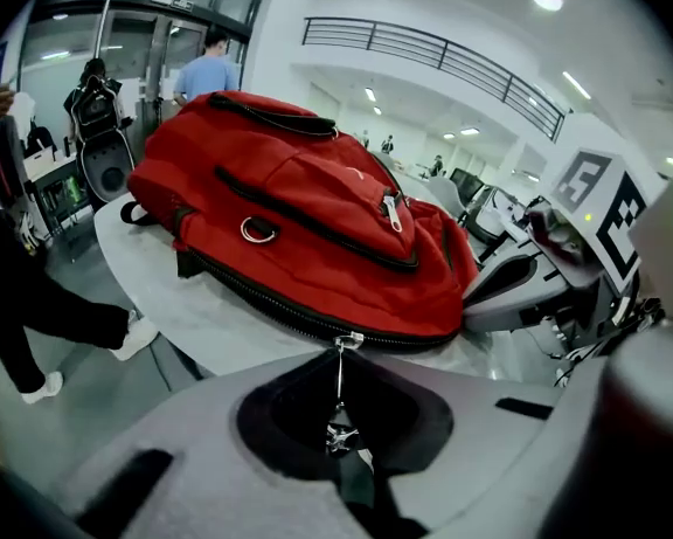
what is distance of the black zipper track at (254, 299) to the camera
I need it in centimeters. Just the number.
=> 11.9
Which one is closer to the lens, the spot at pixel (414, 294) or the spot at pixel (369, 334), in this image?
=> spot at pixel (369, 334)
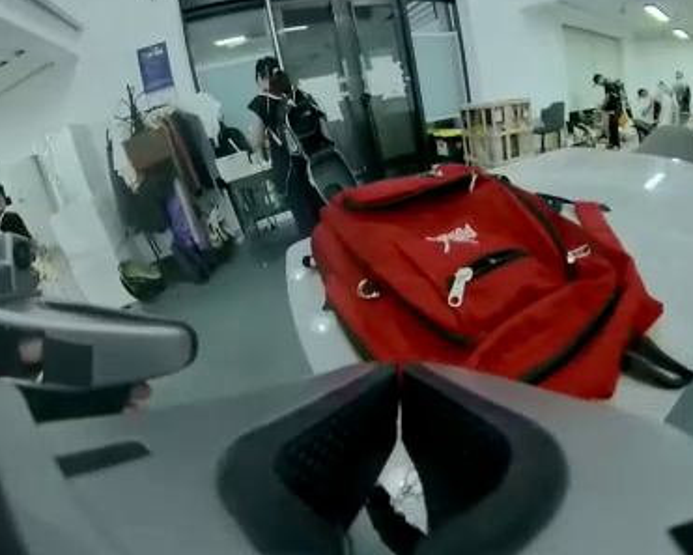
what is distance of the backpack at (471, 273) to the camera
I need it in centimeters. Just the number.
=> 28.2
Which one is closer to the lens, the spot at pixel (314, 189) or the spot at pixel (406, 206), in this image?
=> spot at pixel (406, 206)
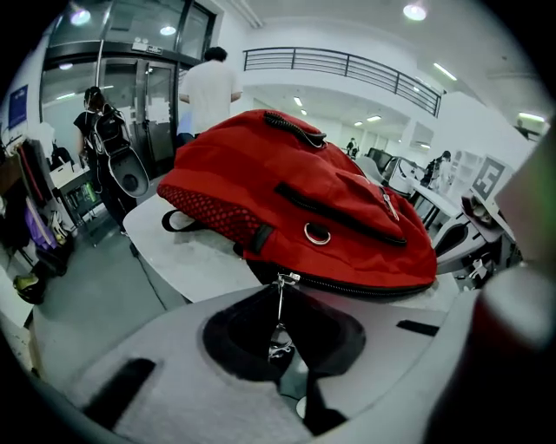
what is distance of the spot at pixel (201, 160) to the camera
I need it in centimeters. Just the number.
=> 12.4
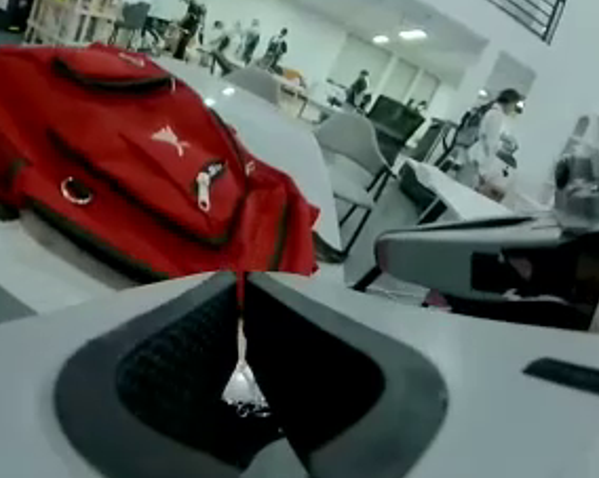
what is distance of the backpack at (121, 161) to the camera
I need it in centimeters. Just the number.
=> 27.1
